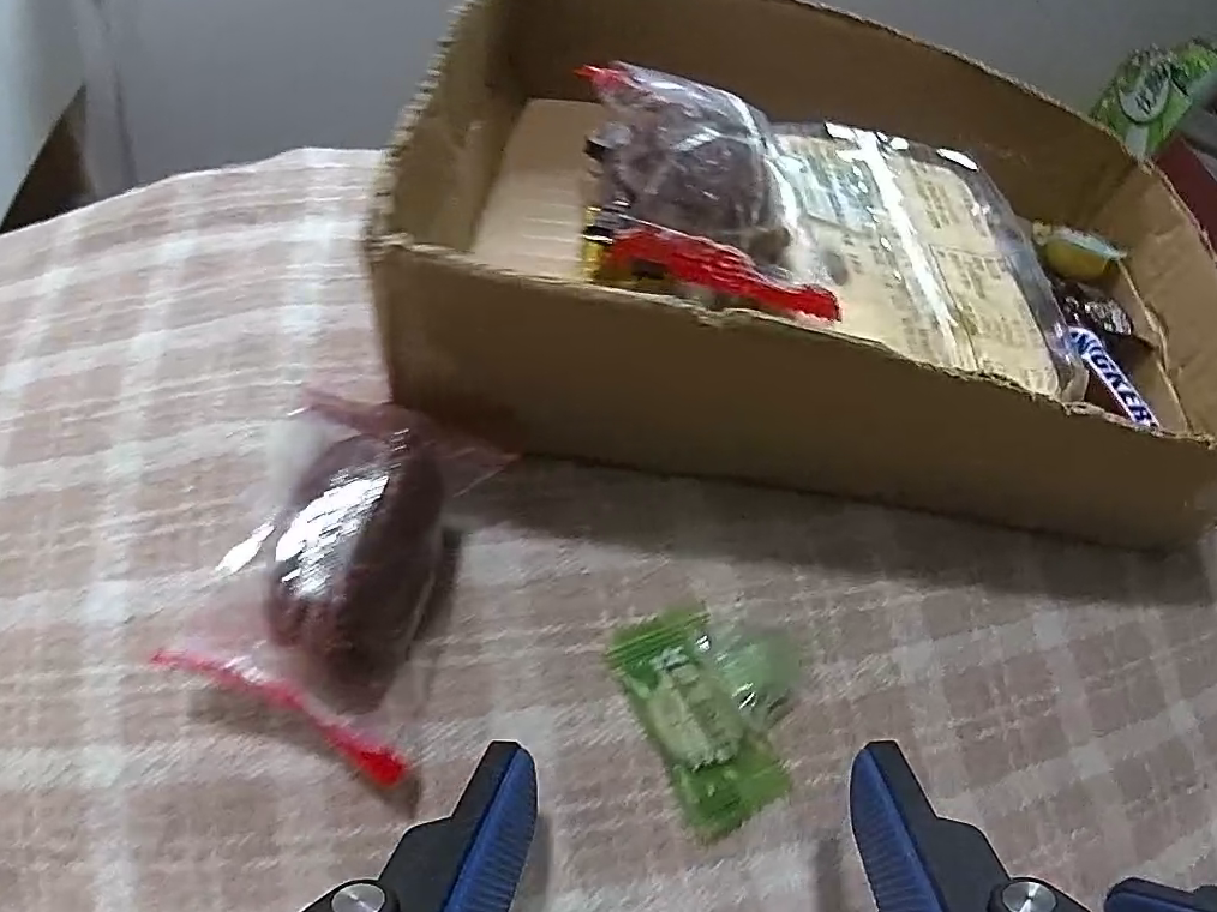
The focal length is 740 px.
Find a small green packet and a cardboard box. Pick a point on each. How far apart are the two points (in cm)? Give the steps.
Small green packet: at (718, 757), depth ≈ 15.0 cm
Cardboard box: at (491, 330), depth ≈ 12.5 cm
Difference across the image ≈ 9.2 cm
Depth difference = 15.0 - 12.5 = 2.5 cm
Straight-line distance = √(difference across the image² + depth difference²) = √(9.2² + 2.5²) = 9.5 cm
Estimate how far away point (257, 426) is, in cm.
15.6
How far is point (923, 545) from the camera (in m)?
0.192
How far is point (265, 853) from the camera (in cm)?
12.1
